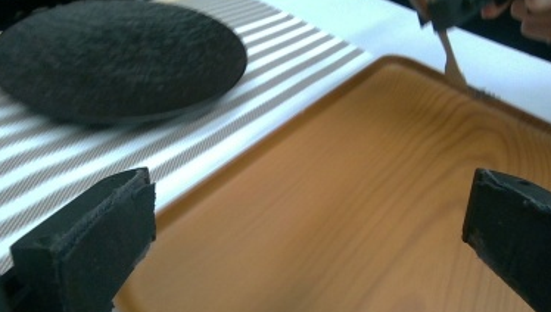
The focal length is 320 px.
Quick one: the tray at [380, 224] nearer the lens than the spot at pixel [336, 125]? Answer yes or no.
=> yes
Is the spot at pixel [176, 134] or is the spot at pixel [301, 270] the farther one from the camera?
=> the spot at pixel [176, 134]
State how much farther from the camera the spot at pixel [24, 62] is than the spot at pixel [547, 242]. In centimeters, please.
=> approximately 20.1 centimetres
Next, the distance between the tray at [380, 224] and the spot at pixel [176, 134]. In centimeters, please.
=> approximately 16.7 centimetres
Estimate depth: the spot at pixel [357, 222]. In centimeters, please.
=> approximately 21.4 centimetres
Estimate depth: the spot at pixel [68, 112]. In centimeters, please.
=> approximately 22.6 centimetres
